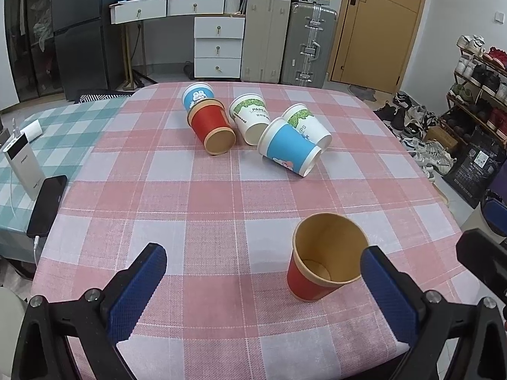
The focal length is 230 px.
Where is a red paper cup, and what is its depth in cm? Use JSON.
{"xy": [206, 117], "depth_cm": 37.5}
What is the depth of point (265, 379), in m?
0.162
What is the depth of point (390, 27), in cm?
182.9
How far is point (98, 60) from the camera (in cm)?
129.7
